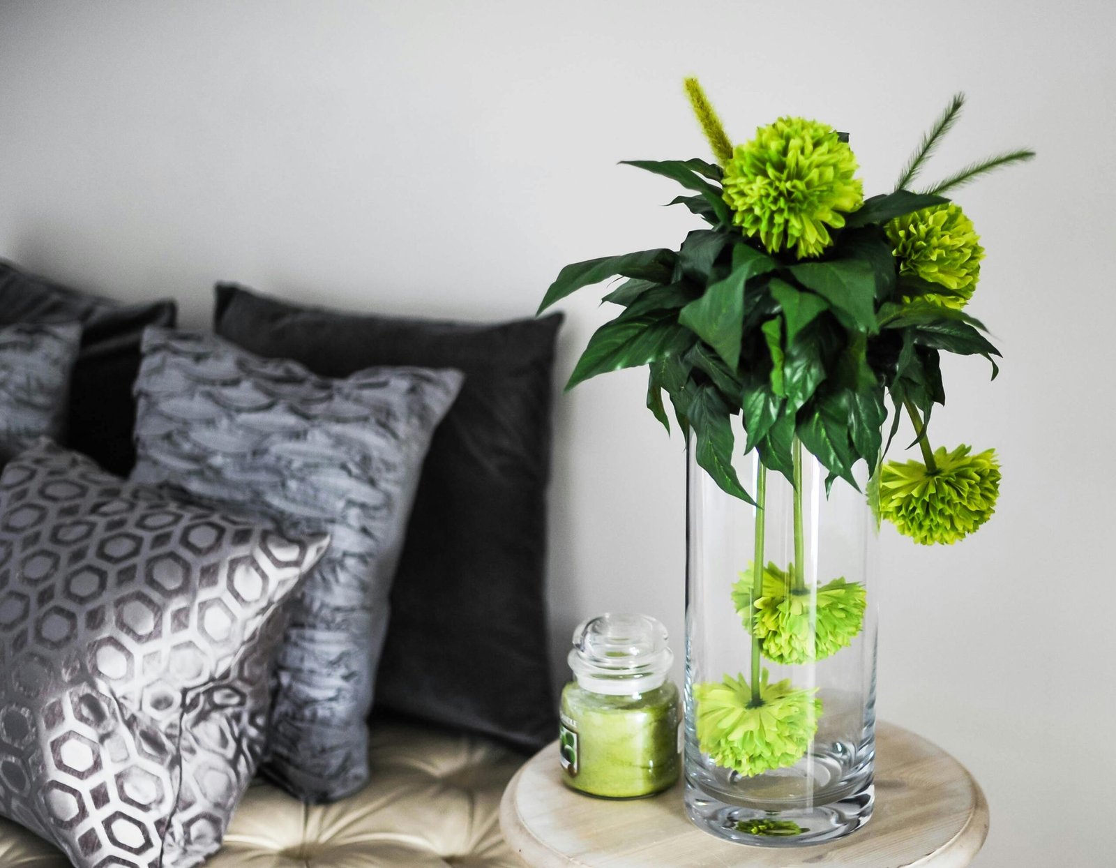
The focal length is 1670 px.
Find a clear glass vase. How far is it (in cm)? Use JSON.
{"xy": [779, 655], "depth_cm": 115.3}
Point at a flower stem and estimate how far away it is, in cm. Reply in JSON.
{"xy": [757, 580], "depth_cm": 115.9}
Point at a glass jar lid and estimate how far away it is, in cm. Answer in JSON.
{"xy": [621, 654], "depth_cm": 126.5}
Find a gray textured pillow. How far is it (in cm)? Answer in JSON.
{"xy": [303, 489], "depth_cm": 151.4}
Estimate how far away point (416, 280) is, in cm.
179.9
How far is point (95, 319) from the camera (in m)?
1.886
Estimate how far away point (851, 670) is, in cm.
117.8
